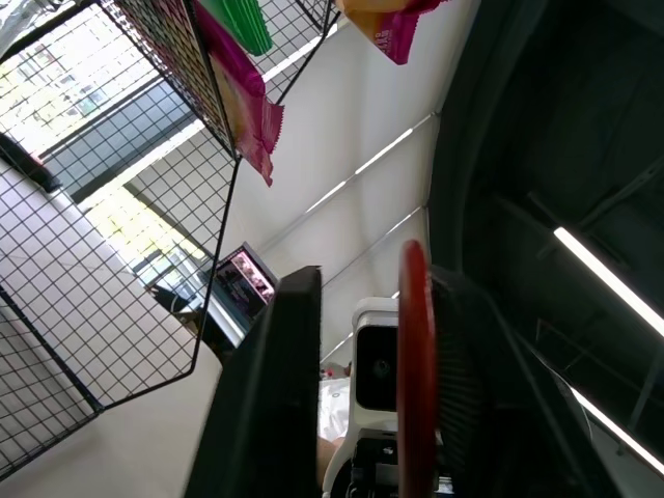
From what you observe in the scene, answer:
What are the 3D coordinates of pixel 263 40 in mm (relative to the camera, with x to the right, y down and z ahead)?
(-27, -83, 165)

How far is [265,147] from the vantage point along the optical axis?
24.8cm

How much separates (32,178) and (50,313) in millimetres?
332

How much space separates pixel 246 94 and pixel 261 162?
93 mm

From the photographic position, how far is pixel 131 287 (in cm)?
58.4

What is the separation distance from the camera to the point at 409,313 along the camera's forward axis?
7.2cm

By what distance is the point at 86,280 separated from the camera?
1.516ft

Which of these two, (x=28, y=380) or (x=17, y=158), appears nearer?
(x=28, y=380)

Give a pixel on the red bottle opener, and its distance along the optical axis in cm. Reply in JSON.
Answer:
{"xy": [414, 364], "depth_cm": 6.9}

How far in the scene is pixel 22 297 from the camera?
330 mm

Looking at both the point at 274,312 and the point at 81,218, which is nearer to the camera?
the point at 274,312

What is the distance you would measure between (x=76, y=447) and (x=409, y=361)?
0.927 ft

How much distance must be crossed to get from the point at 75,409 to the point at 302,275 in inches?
11.40

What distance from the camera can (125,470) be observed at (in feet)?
0.931

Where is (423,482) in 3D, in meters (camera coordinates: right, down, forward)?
(0.016, 0.042, 0.072)

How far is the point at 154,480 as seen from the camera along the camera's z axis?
303 millimetres

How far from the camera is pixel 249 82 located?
0.606ft

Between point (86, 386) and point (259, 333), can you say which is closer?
point (259, 333)
